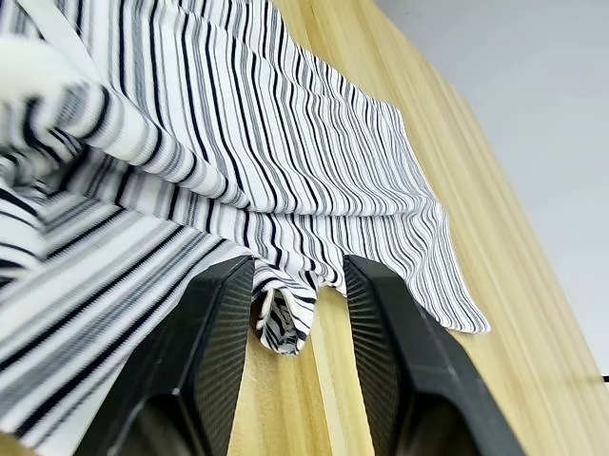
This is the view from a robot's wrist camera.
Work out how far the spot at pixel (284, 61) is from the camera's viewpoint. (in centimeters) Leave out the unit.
26.5
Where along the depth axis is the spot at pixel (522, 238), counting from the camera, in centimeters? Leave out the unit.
59.4
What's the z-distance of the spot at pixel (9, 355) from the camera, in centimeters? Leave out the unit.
8.0
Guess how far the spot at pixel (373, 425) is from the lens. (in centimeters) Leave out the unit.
6.9
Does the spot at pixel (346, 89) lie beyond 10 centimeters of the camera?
yep
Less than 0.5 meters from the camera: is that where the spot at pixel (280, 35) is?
yep
